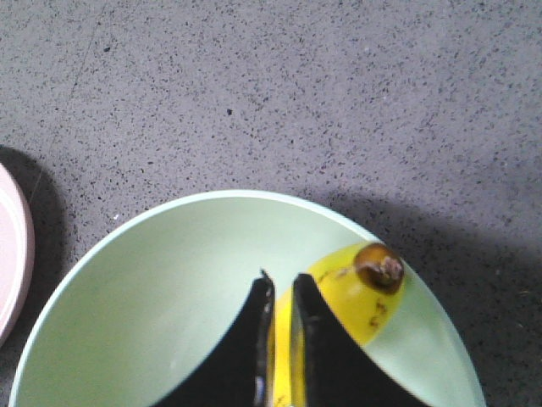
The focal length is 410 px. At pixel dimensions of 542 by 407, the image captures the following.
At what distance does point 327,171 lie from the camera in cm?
27.9

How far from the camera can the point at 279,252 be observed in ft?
0.726

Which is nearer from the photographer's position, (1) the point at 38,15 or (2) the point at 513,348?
(2) the point at 513,348

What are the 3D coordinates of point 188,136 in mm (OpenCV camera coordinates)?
(-64, -44, 310)

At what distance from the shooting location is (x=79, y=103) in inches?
13.43

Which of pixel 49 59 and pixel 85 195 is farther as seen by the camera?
pixel 49 59

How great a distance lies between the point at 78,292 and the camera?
204mm

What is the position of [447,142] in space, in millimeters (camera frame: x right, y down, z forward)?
(111, -34, 268)

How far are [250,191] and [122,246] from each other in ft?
0.233

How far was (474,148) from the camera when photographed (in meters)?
0.263

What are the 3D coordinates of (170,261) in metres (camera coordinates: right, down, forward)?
(-0.056, 0.036, 0.225)

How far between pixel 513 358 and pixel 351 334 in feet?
0.428

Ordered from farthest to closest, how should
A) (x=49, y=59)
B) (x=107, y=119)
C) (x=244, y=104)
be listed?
(x=49, y=59), (x=107, y=119), (x=244, y=104)

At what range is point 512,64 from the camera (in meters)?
0.271

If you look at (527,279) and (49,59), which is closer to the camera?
(527,279)

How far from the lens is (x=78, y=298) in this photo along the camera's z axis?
0.673 feet

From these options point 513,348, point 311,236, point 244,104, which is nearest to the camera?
point 311,236

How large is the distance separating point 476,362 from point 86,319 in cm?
21.0

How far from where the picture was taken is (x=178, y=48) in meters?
0.333

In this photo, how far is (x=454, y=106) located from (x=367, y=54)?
70 mm

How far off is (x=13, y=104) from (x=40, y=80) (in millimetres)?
30

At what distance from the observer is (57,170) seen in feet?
1.076

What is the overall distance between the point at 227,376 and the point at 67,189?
0.966 feet
